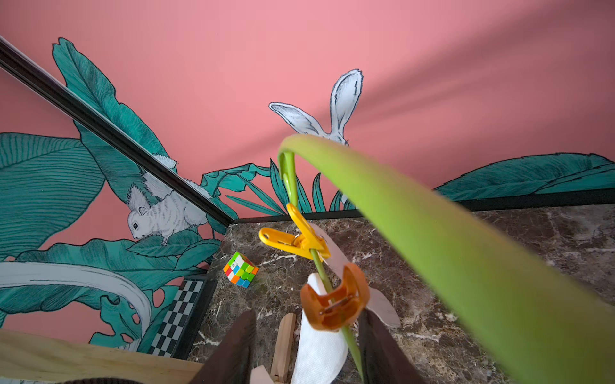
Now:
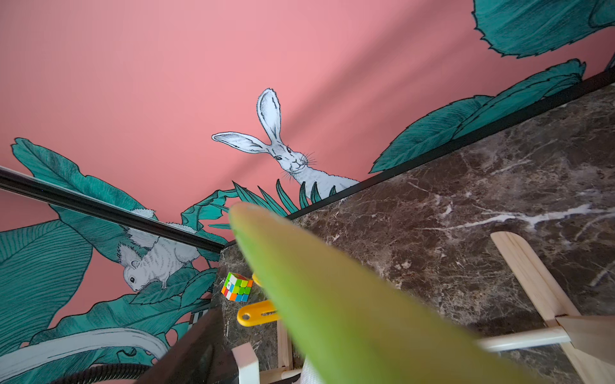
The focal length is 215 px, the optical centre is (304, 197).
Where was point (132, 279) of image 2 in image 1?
[135, 225]
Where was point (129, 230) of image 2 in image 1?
[145, 174]
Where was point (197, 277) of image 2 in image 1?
[198, 243]
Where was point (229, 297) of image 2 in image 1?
[231, 277]
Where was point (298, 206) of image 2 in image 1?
[327, 208]
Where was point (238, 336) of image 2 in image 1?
[229, 321]
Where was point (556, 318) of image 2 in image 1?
out of view
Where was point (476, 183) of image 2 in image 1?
[564, 253]
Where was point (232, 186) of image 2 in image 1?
[267, 164]
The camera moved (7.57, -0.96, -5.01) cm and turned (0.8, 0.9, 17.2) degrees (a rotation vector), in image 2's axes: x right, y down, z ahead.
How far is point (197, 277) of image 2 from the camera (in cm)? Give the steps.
In image 1: (198, 243)
Lens distortion: small
Without the rotation = (198, 243) rotated by (-0.8, -0.9, -17.2) degrees = (212, 277)
Parallax in x = 212 - 197 = 15 px
Pixels from centre = 212 - 304 = -92 px
Depth = (focal length * move right - pixels from centre * move ahead) / parallax = (215 * 7.57 - (-92) * (-5.01)) / 15 = (1627.55 - 460.92) / 15 = 1166.63 / 15 = 77.8 cm
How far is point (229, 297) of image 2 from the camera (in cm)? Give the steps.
In image 1: (231, 277)
Lens distortion: small, but non-square pixels can throw off triangulation
Depth by eye: about 57.9 cm
